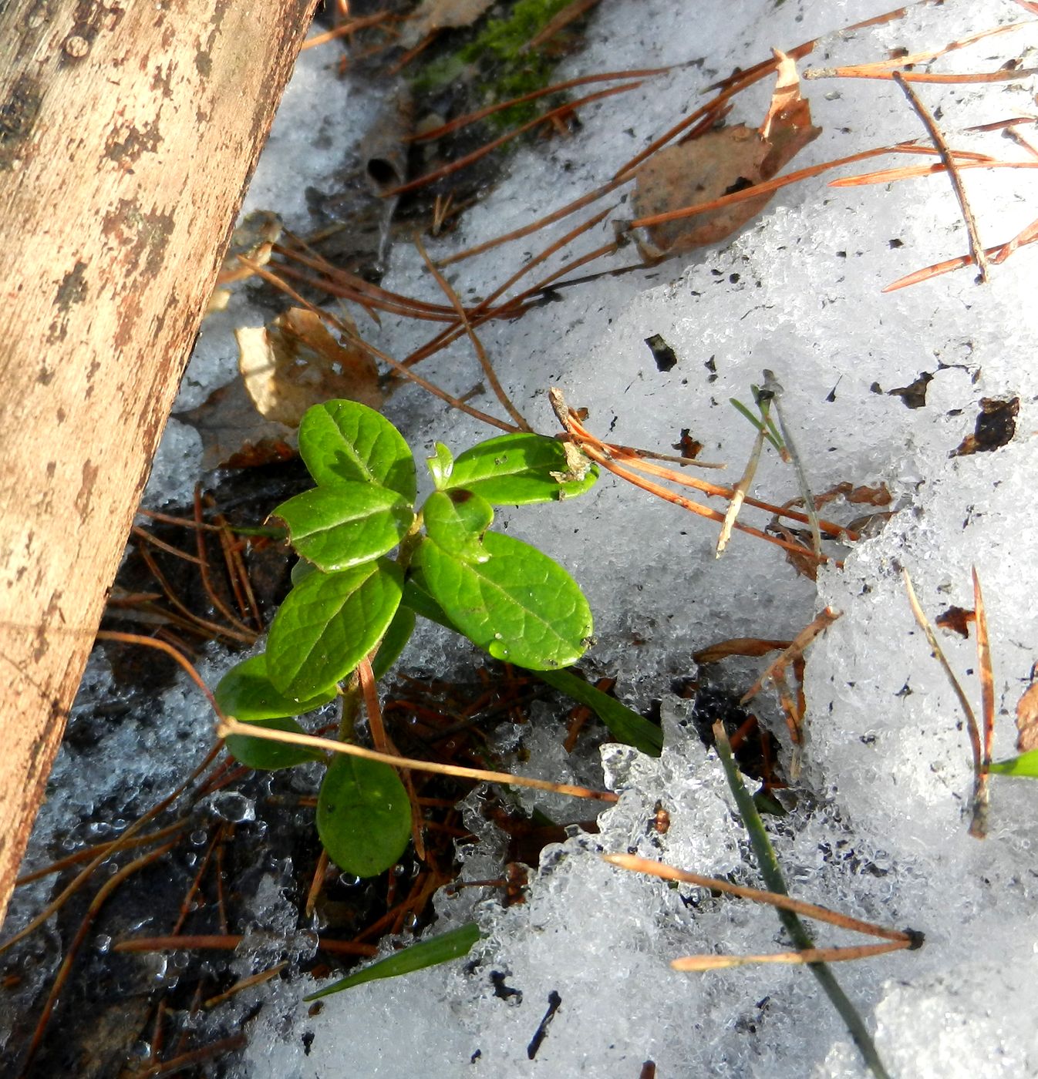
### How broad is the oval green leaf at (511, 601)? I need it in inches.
0.5 inches.

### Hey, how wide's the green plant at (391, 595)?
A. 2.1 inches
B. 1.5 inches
A.

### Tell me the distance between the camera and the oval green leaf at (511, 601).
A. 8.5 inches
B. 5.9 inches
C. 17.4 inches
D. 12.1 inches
B.

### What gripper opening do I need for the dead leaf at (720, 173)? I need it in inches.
0.6 inches.

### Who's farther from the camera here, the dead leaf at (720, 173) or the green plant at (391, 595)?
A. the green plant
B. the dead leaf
B.

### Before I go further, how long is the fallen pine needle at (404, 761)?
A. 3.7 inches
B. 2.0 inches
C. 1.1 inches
B.

